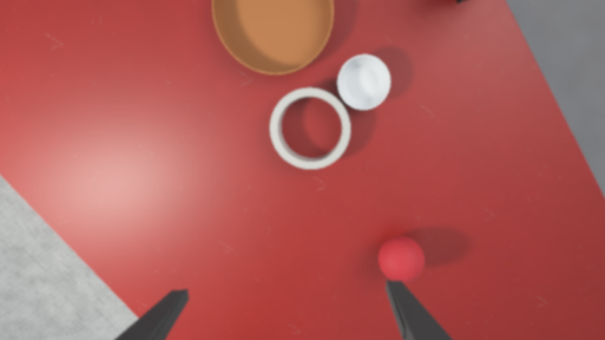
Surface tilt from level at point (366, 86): 0°
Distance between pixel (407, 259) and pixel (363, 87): 0.209m
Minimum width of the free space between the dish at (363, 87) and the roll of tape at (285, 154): 0.005m
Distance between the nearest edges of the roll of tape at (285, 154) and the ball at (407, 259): 0.123m
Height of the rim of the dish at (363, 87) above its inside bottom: 0.019m
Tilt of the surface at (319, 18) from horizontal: 0°
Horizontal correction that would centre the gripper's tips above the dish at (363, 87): 0.098m
